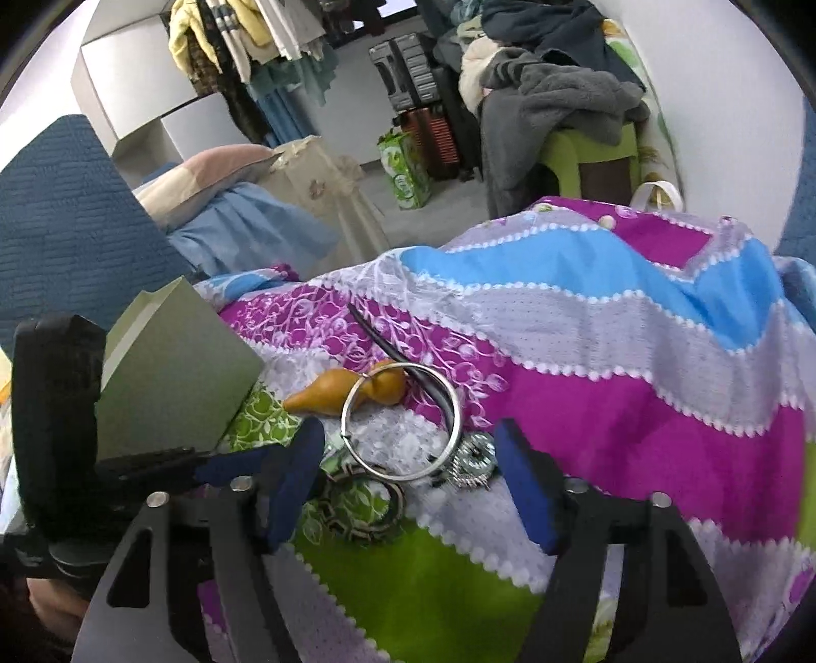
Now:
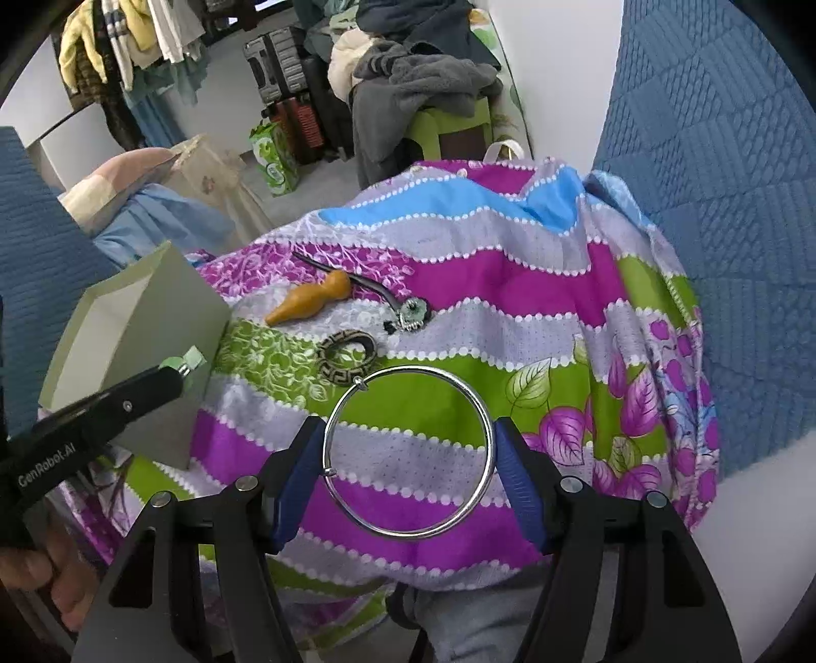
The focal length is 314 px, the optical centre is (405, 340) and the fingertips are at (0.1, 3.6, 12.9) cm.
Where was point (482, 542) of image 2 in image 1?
out of view
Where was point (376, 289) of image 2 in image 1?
[441, 402]
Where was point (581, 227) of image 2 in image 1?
[767, 354]
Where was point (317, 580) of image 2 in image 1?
out of view
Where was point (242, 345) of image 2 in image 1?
[251, 426]
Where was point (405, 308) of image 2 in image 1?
[464, 451]
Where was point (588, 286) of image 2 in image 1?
[752, 459]
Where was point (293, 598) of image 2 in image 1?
out of view
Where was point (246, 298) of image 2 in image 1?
[280, 357]
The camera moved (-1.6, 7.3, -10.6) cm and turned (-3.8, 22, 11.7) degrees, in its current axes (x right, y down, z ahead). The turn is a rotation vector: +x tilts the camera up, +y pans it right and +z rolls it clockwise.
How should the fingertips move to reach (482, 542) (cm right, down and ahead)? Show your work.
Same point in image 1: out of view, so can't triangulate
Estimated depth ≈ 16.0 cm
Right of the camera ≈ 4.8 cm
Down from the camera ≈ 12.5 cm
From the fingertips = (right, down, depth) − fingertips = (4.8, 12.5, 16.0) − (0.1, 3.6, 12.9) = (4.7, 8.9, 3.1) cm
Would the fingertips close on that exact spot? no
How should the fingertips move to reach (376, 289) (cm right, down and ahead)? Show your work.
Same point in image 1: (441, 402)
Lens distortion: small
With the camera's turn undone = (441, 402) rotated by (3.8, -22, -11.7) degrees = (329, 386)
Parallax in y = 386 − 289 = 97 px
Pixels from centre = 386 − 340 = 46 px
Depth = (focal length × move down − pixels from centre × move ahead) ÷ parallax = (314 × 7.3 − 46 × (-10.6)) ÷ 97 = (2292.2 − (-487.6)) ÷ 97 = 2779.8 ÷ 97 = 28.7 cm
Right of the camera = (x − centre x) × depth ÷ focal length = (376 − 405) × 28.7 ÷ 314 = -2.7 cm
Down from the camera = (y − centre y) × depth ÷ focal length = (289 − 340) × 28.7 ÷ 314 = -4.7 cm
From the fingertips = (right, down, depth) − fingertips = (-2.7, -4.7, 28.7) − (0.1, 3.6, 12.9) = (-2.8, -8.3, 15.8) cm
Would the fingertips close on that exact spot? no
